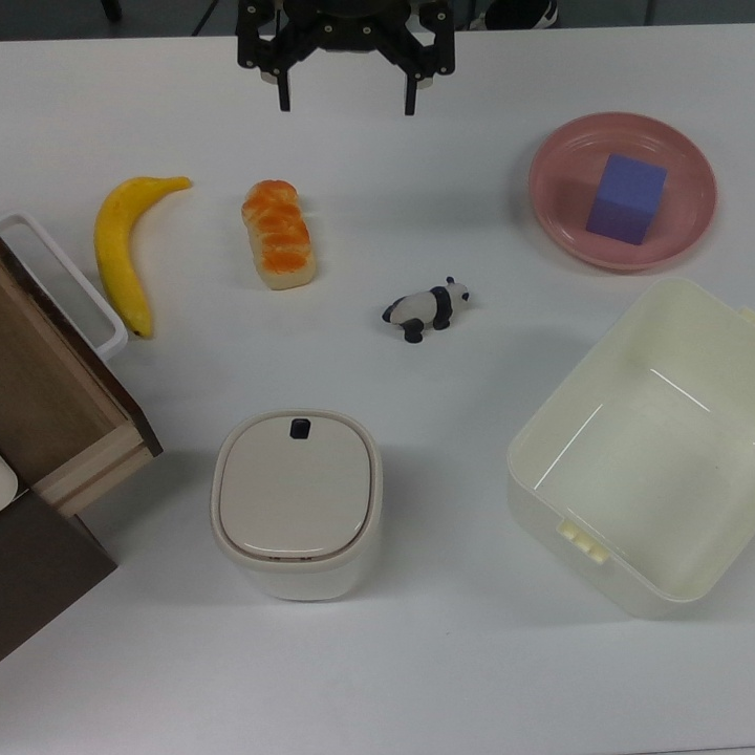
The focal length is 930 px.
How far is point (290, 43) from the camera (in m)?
0.63
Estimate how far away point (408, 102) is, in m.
0.69
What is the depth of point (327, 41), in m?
0.62
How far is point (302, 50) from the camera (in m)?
0.63
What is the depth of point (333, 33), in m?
0.62
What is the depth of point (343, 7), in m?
0.57
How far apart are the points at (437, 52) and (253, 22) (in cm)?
12.5
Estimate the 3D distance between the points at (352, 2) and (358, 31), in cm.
5.5
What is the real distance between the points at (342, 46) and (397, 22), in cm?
4.3
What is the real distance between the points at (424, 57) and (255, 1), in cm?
12.4
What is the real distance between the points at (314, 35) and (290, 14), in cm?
1.9
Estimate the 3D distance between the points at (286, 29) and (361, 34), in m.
0.06
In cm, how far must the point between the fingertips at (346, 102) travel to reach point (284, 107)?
4.7
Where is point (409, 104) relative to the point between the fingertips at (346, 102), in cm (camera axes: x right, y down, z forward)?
4.8, 0.5, -1.1
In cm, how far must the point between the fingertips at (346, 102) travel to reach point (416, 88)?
5.7
